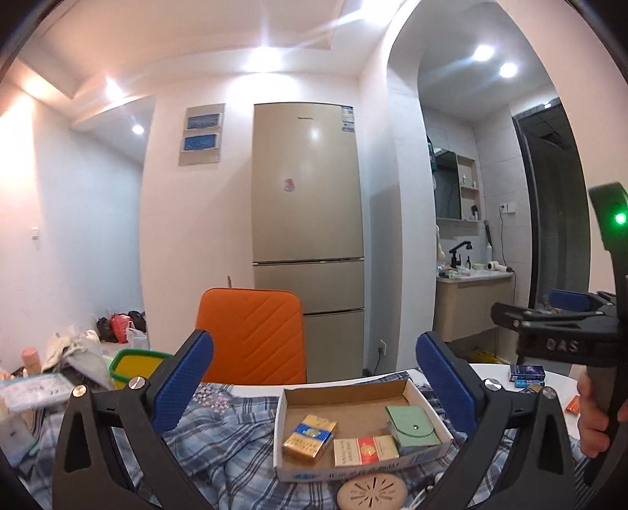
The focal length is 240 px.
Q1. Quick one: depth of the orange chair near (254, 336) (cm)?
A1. Roughly 67 cm.

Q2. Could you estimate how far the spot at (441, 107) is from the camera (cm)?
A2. Roughly 169 cm.

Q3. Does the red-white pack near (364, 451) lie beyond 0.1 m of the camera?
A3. Yep.

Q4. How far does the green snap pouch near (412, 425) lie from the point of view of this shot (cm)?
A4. Roughly 28 cm.

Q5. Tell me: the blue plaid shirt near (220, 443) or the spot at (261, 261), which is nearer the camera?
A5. The blue plaid shirt near (220, 443).

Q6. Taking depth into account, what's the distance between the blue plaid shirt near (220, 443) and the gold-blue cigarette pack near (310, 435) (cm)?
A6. Roughly 14 cm.

